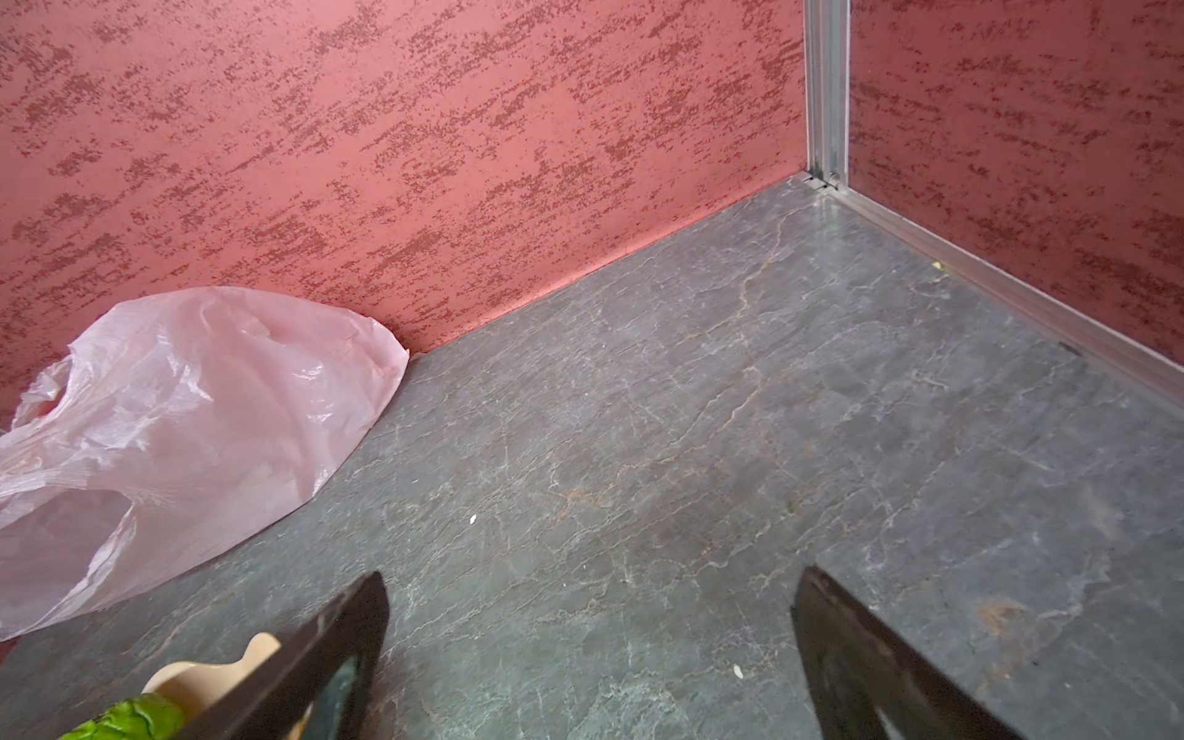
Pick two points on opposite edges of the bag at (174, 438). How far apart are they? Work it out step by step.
Physical size ~ 25.2 cm
Edges: (110, 311), (230, 548)
Size in pixels = sqrt((230 - 110)**2 + (548 - 311)**2) = 266 px
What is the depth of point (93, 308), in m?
0.511
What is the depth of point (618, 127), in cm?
49.0
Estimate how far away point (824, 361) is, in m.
0.337
